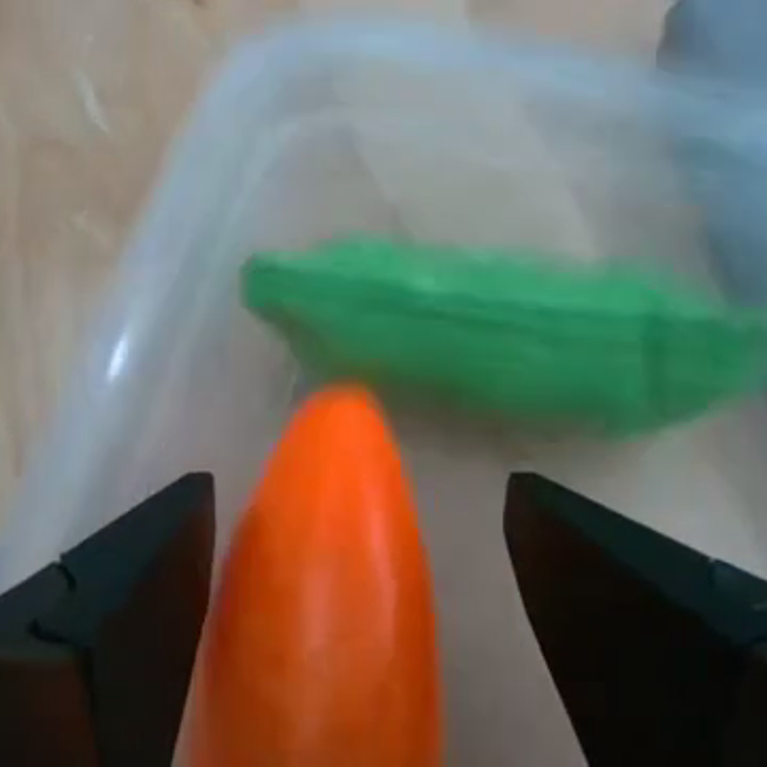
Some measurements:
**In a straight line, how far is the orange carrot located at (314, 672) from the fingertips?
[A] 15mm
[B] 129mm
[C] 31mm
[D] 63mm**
[C] 31mm

